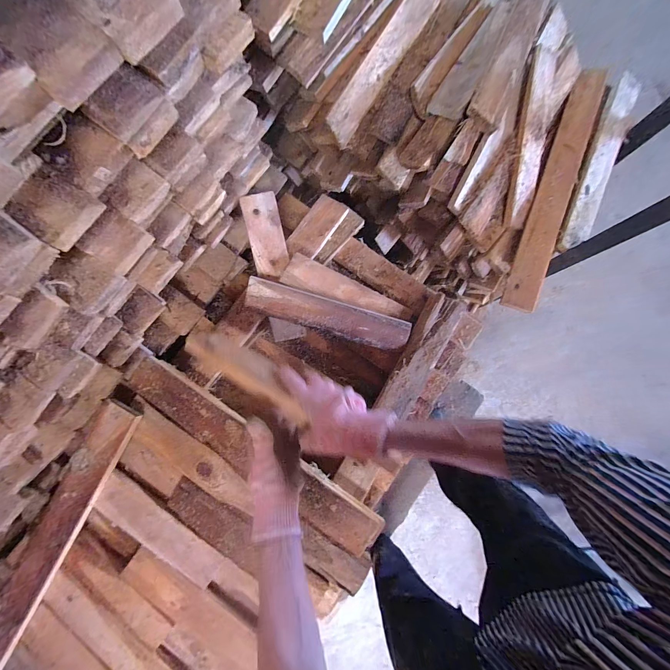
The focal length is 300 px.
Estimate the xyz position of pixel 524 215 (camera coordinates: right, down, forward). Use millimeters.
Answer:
(433, -272, 680)

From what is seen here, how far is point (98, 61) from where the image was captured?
238 millimetres

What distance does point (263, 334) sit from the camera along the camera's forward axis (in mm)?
615

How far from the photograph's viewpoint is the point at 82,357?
1.397ft

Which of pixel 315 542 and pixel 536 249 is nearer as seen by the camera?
pixel 315 542

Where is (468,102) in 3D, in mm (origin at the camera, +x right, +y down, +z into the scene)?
(251, -438, 559)

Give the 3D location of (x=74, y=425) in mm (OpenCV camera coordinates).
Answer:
(-444, 154, 506)

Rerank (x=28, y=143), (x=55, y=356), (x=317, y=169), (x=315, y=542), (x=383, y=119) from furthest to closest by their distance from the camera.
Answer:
(x=317, y=169) > (x=383, y=119) > (x=315, y=542) > (x=55, y=356) > (x=28, y=143)

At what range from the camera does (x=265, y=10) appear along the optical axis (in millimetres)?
495

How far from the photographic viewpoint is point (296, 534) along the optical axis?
378 millimetres

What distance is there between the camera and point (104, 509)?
0.52 m

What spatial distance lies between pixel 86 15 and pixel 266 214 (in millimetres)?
323

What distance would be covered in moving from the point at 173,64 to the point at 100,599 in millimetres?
787

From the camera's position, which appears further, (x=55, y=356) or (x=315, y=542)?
(x=315, y=542)

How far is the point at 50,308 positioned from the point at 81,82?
0.791 feet

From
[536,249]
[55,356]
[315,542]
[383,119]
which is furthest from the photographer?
[536,249]

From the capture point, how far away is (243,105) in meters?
0.45

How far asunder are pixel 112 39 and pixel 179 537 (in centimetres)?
65.1

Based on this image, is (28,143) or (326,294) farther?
(326,294)

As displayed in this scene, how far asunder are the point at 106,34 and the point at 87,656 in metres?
0.86

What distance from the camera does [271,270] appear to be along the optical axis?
567mm

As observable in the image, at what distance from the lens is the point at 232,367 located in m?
0.43

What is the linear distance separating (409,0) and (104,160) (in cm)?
64.2
